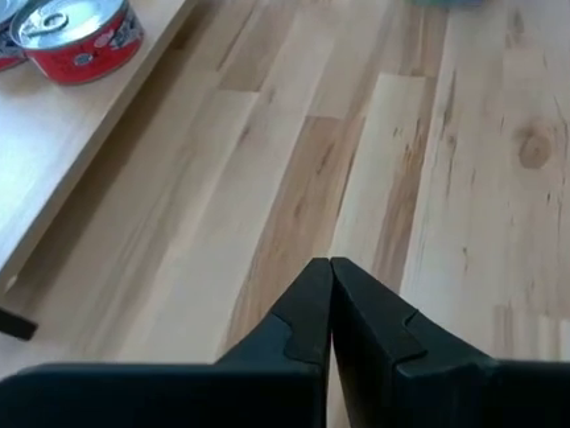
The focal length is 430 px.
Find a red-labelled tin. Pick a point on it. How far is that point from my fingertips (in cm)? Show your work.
Where the fingertips would meet: pixel (334, 279), depth ≈ 11.0 cm
Red-labelled tin: pixel (75, 29), depth ≈ 29.0 cm
Ahead = object depth − fingertip depth = 29.0 − 11.0 = 18.0 cm
Right of the fingertips ≈ -15.9 cm
Down from the fingertips ≈ -13.9 cm
Total distance = √(ahead² + right² + down²) = √(18.0² + (-15.9)² + (-13.9)²) = 27.7 cm
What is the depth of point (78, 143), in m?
0.274
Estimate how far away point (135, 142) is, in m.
0.331
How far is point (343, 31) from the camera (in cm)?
36.2
